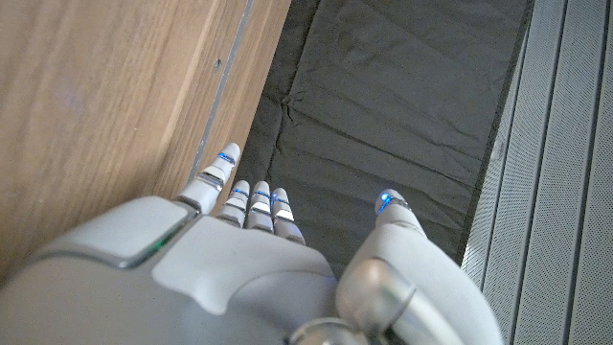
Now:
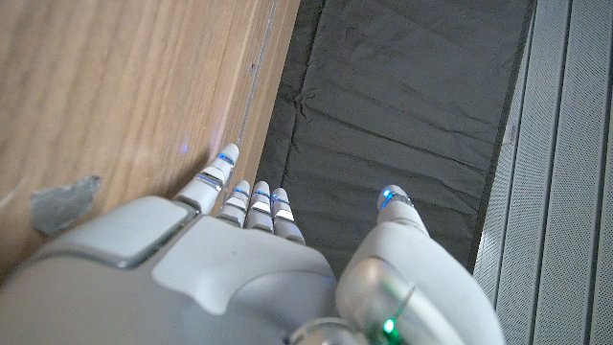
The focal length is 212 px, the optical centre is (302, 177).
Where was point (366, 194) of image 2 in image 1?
[352, 202]
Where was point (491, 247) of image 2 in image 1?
[476, 262]
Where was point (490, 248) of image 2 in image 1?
[475, 263]
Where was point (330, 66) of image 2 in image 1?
[321, 70]
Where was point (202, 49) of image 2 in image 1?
[120, 34]
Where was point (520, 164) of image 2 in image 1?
[507, 181]
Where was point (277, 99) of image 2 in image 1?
[262, 99]
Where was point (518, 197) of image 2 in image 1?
[504, 214]
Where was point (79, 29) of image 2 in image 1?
out of view
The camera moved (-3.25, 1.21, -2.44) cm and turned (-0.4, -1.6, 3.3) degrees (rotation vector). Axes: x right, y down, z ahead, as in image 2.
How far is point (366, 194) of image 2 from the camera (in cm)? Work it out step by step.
Match in image 1: (352, 202)
Lens distortion: small
Without the rotation = (352, 202) rotated by (0.4, 1.6, -3.3) degrees = (360, 198)
Shift in x = 360 - 366 = -6 px, too small to triangulate
Estimated depth ≈ 71.1 cm
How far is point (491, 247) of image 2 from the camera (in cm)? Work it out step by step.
Match in image 1: (476, 262)
Lens distortion: small, but non-square pixels can throw off triangulation
Estimated depth ≈ 143.8 cm
